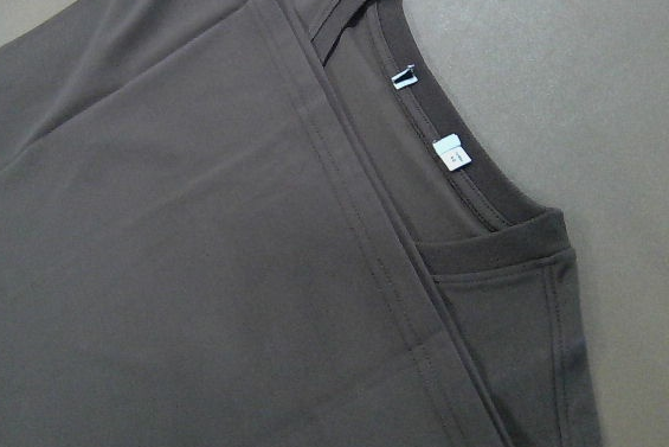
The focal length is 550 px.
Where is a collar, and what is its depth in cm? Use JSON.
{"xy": [490, 208], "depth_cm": 27.1}
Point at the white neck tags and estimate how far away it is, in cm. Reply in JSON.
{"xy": [449, 151], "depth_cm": 28.9}
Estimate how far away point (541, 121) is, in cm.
27.6
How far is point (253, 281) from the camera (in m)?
0.31
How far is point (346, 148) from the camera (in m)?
0.32
